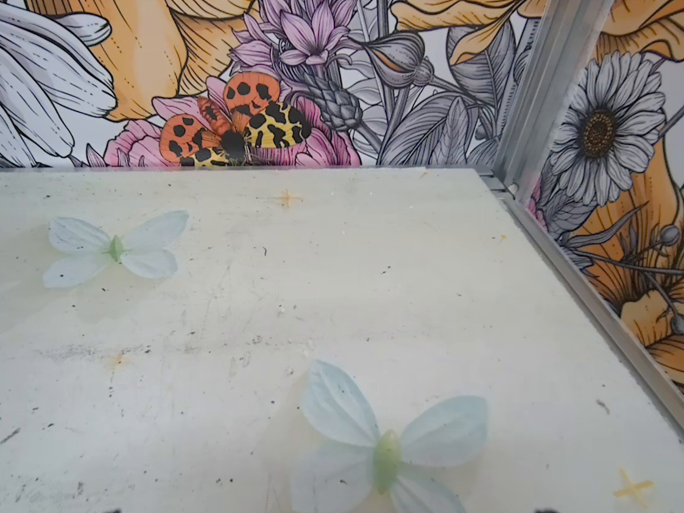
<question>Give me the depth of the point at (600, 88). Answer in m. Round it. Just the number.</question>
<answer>0.39</answer>
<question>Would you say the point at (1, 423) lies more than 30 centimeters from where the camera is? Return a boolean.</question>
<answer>False</answer>
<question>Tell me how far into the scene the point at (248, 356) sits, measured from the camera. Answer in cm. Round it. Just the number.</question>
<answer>24</answer>
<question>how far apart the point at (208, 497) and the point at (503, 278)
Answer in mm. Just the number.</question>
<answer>247</answer>
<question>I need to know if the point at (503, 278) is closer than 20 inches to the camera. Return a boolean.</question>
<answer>True</answer>
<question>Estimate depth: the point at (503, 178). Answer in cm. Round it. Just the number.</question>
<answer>49</answer>
